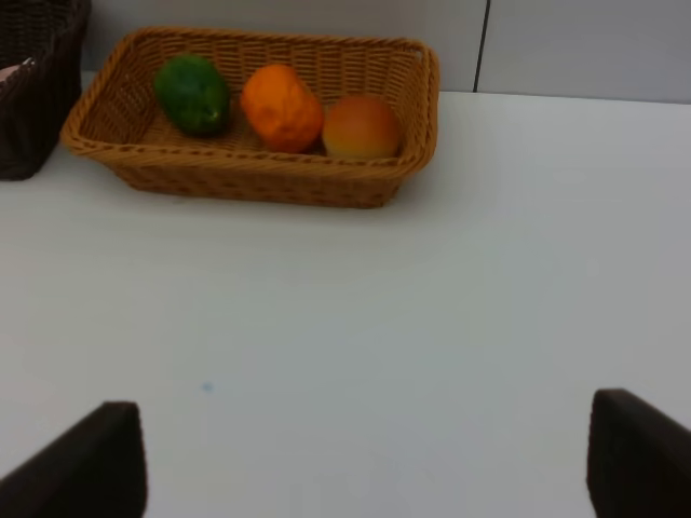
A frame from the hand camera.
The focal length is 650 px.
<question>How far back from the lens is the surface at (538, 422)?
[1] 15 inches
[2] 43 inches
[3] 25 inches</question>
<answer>[1] 15 inches</answer>
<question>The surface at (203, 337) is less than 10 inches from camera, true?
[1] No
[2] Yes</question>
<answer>[1] No</answer>
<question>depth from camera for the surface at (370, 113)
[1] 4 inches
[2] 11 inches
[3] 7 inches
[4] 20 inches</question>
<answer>[4] 20 inches</answer>
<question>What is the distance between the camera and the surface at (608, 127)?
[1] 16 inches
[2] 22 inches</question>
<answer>[2] 22 inches</answer>
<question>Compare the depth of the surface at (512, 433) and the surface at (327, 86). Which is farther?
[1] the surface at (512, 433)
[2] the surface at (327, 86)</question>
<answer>[2] the surface at (327, 86)</answer>
